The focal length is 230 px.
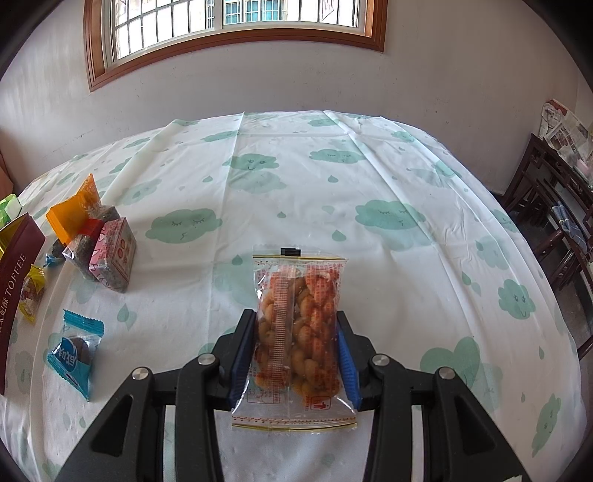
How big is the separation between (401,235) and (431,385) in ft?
0.454

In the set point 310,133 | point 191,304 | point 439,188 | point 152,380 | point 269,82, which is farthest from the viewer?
point 269,82

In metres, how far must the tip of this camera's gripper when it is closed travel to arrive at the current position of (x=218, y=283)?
0.055

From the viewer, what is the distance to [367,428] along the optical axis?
0.088m

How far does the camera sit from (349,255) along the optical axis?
162mm

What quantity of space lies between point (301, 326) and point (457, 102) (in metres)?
1.502

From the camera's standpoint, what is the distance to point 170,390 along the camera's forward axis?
0.060 m

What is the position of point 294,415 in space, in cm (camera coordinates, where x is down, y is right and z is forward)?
(7.1, 0.1, 8.4)

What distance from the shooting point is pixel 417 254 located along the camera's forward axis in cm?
16.4

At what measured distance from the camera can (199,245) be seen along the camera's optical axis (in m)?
0.166

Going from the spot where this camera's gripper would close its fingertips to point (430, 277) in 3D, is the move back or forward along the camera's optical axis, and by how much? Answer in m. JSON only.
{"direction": "forward", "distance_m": 0.020}

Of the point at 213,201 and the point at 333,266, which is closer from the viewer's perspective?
the point at 333,266

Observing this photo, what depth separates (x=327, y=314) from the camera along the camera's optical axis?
0.343 ft

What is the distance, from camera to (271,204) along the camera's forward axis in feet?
0.651

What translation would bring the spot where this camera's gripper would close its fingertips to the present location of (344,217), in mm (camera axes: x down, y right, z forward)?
(-70, 43, 60)

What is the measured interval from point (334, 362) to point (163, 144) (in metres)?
0.406

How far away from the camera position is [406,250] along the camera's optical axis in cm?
16.7

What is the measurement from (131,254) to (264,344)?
13.3 cm

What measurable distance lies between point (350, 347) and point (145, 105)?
1.322 m

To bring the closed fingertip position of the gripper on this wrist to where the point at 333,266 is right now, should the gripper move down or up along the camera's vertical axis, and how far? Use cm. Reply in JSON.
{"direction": "up", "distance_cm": 3.1}

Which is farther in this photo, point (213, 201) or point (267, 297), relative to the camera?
point (213, 201)

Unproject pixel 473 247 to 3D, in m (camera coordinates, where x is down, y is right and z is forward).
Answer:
(-0.009, 0.178, 0.172)

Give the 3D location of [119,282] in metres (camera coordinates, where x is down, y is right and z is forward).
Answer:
(0.019, -0.124, 0.130)

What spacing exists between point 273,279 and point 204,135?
33.3 centimetres

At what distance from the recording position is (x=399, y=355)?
0.114m

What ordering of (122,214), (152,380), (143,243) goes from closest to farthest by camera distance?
(152,380), (143,243), (122,214)

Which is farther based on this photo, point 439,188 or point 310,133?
point 310,133
